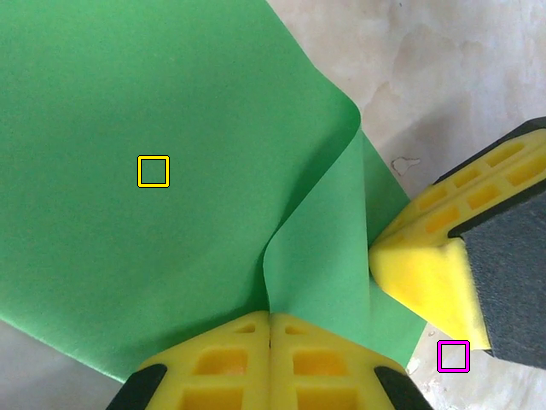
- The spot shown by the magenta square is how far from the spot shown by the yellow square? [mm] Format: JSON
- {"value_mm": 148}
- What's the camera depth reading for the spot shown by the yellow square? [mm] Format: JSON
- {"value_mm": 79}
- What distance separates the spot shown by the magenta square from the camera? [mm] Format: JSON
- {"value_mm": 146}
